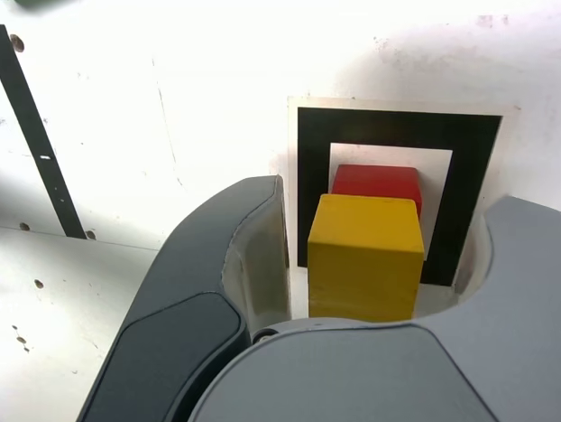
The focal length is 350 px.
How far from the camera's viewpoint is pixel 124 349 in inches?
2.58

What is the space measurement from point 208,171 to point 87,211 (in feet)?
0.362

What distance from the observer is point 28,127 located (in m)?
0.233

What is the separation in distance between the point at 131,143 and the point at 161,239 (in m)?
0.073

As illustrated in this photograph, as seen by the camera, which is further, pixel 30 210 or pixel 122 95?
pixel 30 210

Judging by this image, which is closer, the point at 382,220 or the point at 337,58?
the point at 382,220

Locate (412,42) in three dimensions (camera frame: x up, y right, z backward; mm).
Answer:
(76, 59, -157)

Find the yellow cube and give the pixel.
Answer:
(364, 256)

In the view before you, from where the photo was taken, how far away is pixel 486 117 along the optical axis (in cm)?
16.5

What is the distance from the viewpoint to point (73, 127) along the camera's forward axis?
22.5 centimetres

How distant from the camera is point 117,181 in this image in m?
0.238

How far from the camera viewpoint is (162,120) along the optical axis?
0.206 meters

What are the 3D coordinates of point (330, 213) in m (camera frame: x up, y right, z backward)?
(-0.001, 0.019, -0.133)

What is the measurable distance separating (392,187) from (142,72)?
148 millimetres

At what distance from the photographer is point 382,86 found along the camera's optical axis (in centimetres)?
17.0

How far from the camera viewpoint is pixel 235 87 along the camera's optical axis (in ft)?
0.612

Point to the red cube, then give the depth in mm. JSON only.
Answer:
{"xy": [375, 179], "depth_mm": 173}

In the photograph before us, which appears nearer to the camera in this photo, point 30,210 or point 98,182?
point 98,182

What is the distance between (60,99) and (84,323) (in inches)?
8.73
